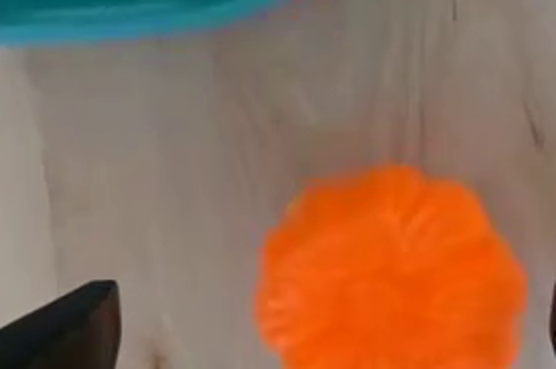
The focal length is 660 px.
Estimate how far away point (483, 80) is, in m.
0.132
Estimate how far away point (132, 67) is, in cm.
14.8
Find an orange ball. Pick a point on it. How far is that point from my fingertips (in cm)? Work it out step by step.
Where the fingertips would meet: at (334, 304), depth ≈ 10.9 cm
Orange ball: at (390, 297), depth ≈ 10.9 cm
Ahead = object depth - fingertip depth = 10.9 - 10.9 = 0.0 cm
Right of the fingertips ≈ 0.9 cm
Down from the fingertips ≈ -0.1 cm
Straight-line distance = √(ahead² + right² + down²) = √(0.0² + 0.9² + (-0.1)²) = 0.9 cm
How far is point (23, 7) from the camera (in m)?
0.135
